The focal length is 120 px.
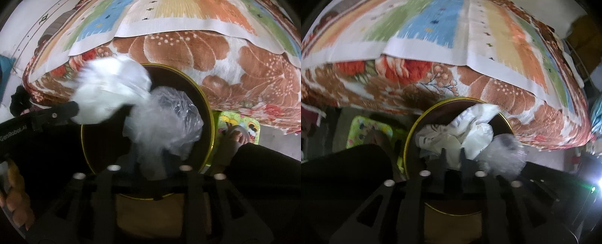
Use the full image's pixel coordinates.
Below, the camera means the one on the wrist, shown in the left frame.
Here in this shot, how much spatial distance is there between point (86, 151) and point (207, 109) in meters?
0.231

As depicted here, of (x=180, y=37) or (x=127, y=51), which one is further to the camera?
(x=127, y=51)

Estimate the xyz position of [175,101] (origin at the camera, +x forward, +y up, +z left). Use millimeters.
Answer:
(113, 17, -26)

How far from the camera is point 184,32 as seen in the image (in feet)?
0.455

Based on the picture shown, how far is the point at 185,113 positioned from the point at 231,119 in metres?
0.375

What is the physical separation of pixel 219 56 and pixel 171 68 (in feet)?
0.284

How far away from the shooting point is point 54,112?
0.090 meters

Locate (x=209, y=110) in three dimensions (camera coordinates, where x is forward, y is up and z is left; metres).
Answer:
(0.154, 0.012, -0.089)

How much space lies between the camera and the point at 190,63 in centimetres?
17.5

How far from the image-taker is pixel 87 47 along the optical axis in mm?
199

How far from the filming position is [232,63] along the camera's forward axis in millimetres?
142

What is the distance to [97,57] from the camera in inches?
8.14

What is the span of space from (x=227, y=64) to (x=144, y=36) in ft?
0.499

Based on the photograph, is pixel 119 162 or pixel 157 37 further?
pixel 157 37

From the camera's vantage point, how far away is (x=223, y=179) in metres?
0.059

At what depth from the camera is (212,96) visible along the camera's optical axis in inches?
9.31
